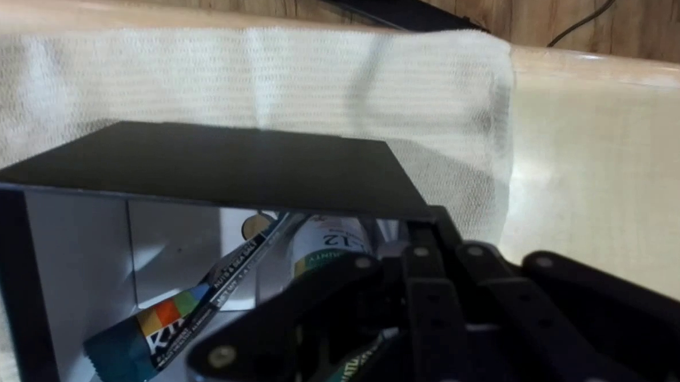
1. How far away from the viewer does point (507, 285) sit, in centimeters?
10.2 centimeters
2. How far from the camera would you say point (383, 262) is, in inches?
5.1 inches
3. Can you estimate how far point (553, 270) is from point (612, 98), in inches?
10.9 inches
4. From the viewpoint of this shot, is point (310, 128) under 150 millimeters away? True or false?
False
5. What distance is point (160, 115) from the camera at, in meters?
0.260 meters
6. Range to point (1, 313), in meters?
0.257 meters
